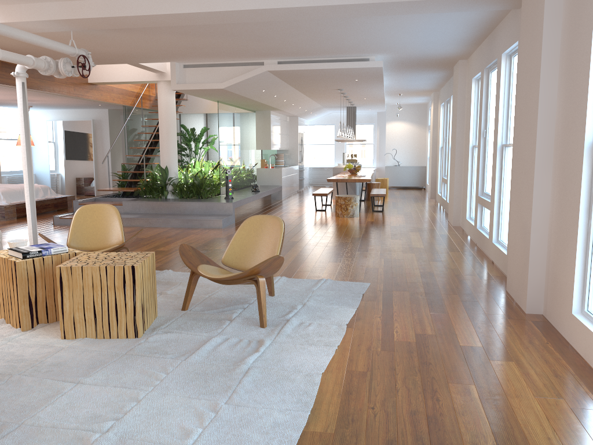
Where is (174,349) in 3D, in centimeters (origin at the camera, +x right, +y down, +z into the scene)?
(-80, 83, 336)

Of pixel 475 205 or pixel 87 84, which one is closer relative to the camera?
pixel 475 205

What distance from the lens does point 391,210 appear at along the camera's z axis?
36.0ft

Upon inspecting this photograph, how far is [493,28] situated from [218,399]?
5447 millimetres

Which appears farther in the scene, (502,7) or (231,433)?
(502,7)

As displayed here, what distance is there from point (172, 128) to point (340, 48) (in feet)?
13.0

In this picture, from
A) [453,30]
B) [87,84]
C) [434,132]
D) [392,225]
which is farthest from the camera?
[434,132]

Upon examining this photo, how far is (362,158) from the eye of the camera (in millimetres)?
17919

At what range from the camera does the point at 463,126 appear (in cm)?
842

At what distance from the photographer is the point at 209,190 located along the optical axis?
973cm

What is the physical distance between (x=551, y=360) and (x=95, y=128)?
41.8ft

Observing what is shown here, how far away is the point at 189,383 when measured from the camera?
2865 millimetres

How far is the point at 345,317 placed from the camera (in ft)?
13.0

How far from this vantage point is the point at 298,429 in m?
2.39

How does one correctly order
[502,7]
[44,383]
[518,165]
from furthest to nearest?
1. [502,7]
2. [518,165]
3. [44,383]

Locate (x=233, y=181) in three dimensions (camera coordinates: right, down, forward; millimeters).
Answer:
(-1402, -903, 11355)

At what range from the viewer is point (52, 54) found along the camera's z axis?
7.65 metres

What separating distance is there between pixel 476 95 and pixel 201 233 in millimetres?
4696

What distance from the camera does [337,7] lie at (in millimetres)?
4886

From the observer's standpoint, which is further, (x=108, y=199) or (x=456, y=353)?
(x=108, y=199)

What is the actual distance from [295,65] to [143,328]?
5532mm

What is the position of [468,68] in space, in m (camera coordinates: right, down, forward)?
(2.72, -2.44, 8.15)

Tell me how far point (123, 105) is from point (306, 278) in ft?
26.5
